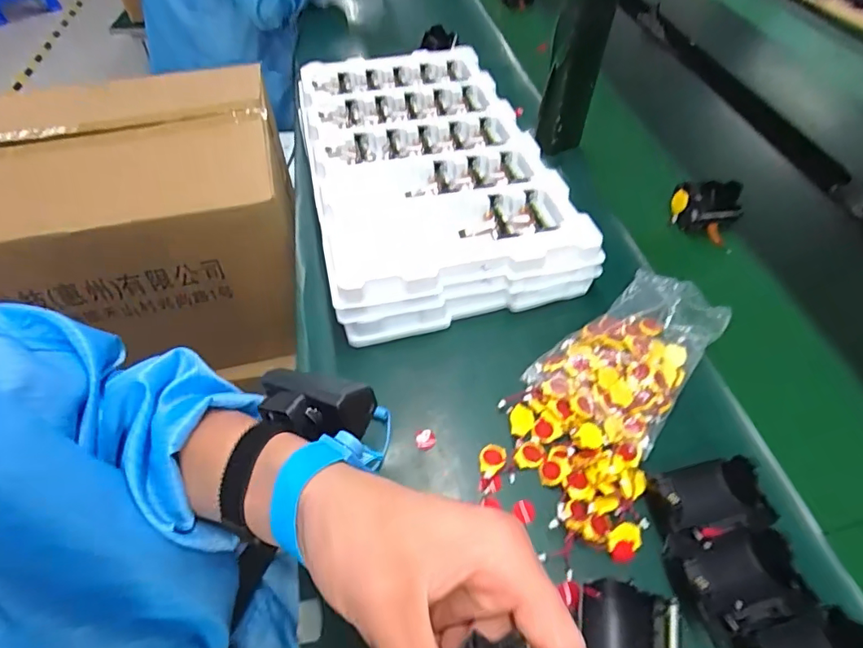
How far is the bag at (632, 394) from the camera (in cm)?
40.5
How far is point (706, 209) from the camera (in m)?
0.54
